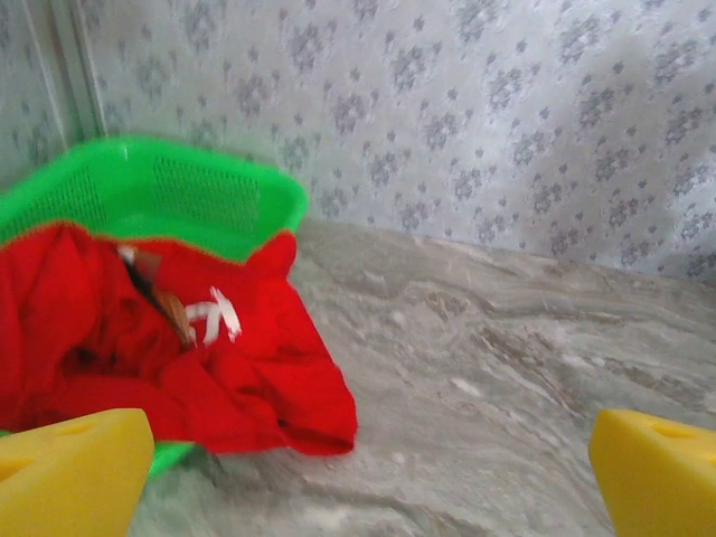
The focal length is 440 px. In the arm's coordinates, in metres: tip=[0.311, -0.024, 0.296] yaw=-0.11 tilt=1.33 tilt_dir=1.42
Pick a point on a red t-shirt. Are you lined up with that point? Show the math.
Red t-shirt: at (169, 348)
Going straight down, the gripper lands: below the image
Error right in the image ≈ -0.128 m
Error up in the image ≈ 0.187 m
Image right, in the arm's axes = (cos(yaw), sin(yaw)) = (cos(-0.11), sin(-0.11)) = (0.994, -0.110)
Image up, in the arm's axes = (-sin(yaw), cos(yaw)) = (0.110, 0.994)
Move = error right × image right + error up × image up = -0.128 × (0.994, -0.110) + 0.187 × (0.110, 0.994) = (-0.107, 0.200) m
Target = tip + move = (0.311, -0.024) + (-0.107, 0.200) = (0.204, 0.176) m
Length of the move = √((-0.107)² + 0.200²) = 0.227 m
Lined up (within 0.02 m)? 0.227 ≥ 0.02, so no
